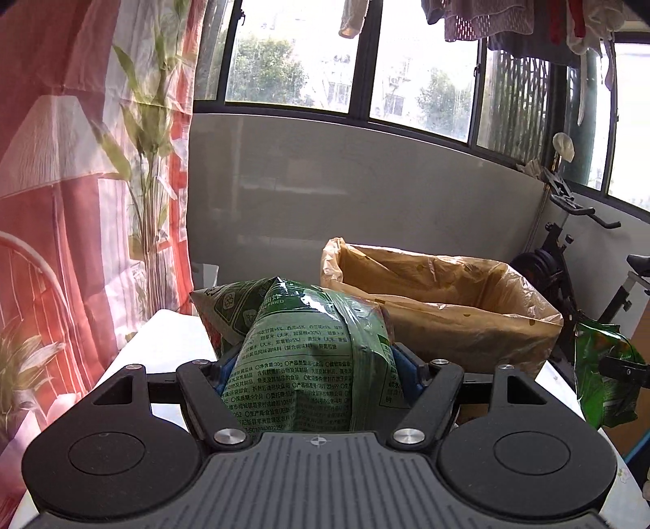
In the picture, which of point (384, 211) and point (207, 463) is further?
point (384, 211)

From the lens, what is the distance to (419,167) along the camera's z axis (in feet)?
4.910

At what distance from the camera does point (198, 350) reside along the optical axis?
0.509 metres

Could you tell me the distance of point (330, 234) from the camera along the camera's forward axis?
62.66 inches

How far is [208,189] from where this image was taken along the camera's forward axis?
55.07 inches

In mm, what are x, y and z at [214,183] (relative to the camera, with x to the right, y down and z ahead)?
(-521, -451, 1392)

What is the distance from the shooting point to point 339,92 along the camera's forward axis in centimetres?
142.0

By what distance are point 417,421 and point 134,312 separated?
2.113 feet

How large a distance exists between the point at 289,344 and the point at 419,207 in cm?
163.5

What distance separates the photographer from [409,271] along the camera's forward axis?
1.526 ft

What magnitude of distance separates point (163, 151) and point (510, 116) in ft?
6.922

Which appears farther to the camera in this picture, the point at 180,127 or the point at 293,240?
the point at 293,240

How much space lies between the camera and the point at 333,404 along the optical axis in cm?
10.5

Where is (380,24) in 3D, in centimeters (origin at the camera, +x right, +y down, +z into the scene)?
(34.4, -140.6, 124.9)

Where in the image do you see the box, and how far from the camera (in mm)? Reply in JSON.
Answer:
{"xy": [446, 309], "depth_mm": 281}

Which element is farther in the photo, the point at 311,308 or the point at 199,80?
the point at 199,80

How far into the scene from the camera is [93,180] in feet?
1.178

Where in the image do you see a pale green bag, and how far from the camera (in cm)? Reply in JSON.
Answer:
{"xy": [308, 358], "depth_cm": 10.7}

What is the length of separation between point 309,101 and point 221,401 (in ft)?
5.413
